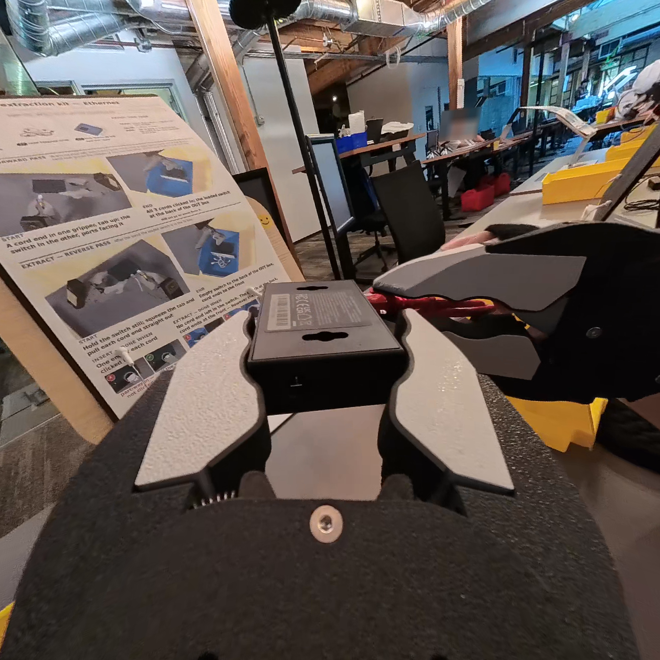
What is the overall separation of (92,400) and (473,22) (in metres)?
7.568

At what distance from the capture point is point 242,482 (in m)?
0.059

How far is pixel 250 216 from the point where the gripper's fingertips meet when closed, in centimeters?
34.7

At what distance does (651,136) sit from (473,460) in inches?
42.86

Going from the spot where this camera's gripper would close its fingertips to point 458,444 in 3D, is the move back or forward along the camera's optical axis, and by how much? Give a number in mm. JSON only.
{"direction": "back", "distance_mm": 76}

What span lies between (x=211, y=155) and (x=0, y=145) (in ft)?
0.739

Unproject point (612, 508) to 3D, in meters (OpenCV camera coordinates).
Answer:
(0.268, 0.170, 0.263)

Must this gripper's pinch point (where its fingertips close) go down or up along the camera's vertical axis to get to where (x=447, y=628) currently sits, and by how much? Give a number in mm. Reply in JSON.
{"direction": "down", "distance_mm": 50}

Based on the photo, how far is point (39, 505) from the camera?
1.393 meters

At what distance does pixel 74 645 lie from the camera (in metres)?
0.037

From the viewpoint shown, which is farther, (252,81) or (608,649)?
(252,81)

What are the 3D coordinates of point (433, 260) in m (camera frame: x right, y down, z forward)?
(0.051, -0.034, 0.137)

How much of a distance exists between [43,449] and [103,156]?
234.7cm

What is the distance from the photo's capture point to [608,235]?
11.5cm

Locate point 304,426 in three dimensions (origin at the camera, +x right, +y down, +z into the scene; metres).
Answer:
(-0.040, 0.154, 0.442)

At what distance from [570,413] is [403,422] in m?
0.308

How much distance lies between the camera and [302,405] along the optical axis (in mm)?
101

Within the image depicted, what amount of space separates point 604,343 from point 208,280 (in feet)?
1.286

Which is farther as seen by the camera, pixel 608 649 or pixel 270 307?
pixel 270 307

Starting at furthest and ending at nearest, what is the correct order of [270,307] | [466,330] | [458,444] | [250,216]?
[250,216], [466,330], [270,307], [458,444]

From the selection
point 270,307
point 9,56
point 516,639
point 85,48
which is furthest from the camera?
point 85,48

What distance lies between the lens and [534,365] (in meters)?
0.146

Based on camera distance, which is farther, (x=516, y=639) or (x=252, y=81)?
(x=252, y=81)

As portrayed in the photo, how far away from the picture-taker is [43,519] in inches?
16.09

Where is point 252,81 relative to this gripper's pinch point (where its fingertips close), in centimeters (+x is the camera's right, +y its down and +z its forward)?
(-123.7, -395.4, 428.0)

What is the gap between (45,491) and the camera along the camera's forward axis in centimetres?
146.7

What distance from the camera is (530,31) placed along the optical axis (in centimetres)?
484.8
